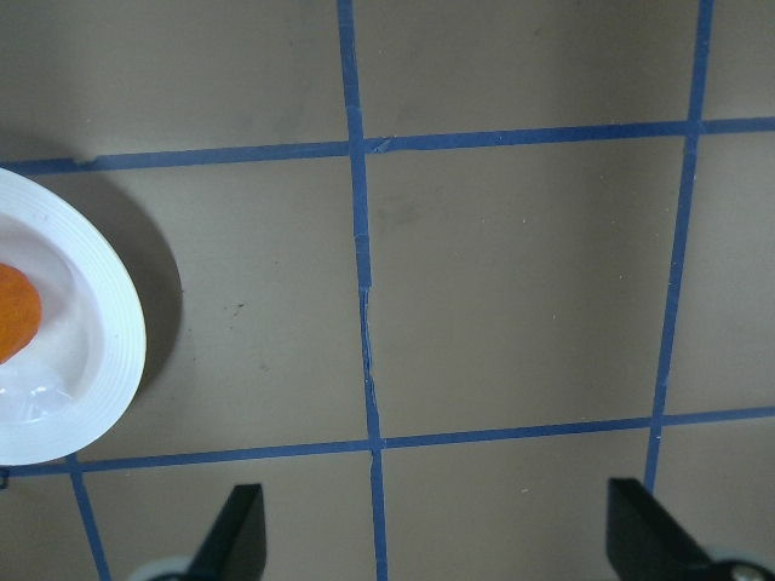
- If an object at the centre and the orange at (19, 299) were listed from right to left, would the orange at (19, 299) be listed after or before the centre object?
- after
- Suppose the orange at (19, 299) and a cup placed at the exact middle of the image trade positions. Which way does the cup travel, left or right?
- left
